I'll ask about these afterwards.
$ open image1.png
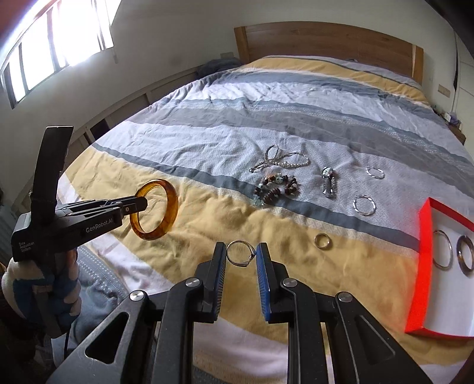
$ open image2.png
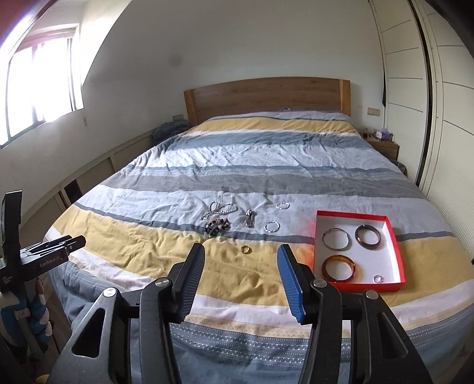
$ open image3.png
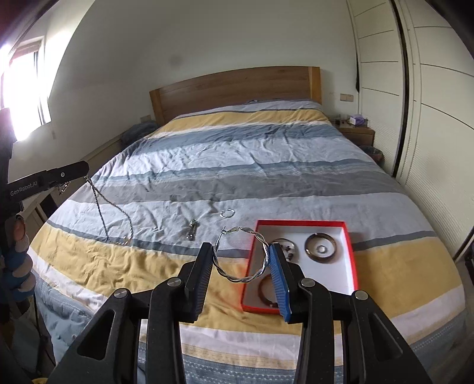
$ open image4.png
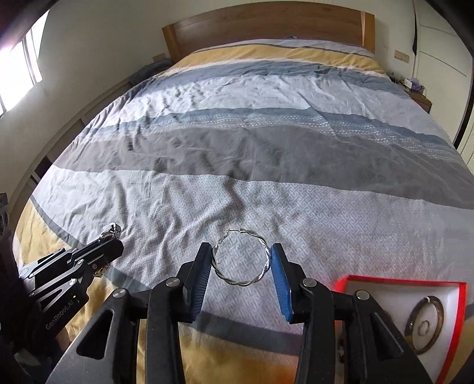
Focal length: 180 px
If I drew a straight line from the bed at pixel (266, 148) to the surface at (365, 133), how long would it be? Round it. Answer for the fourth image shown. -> Approx. 9 inches
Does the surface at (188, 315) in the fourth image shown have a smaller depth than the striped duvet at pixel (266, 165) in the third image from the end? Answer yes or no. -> Yes
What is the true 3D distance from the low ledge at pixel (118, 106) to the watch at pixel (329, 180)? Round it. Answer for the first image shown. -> Approx. 63 inches
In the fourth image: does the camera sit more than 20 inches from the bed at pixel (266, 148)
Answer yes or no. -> No
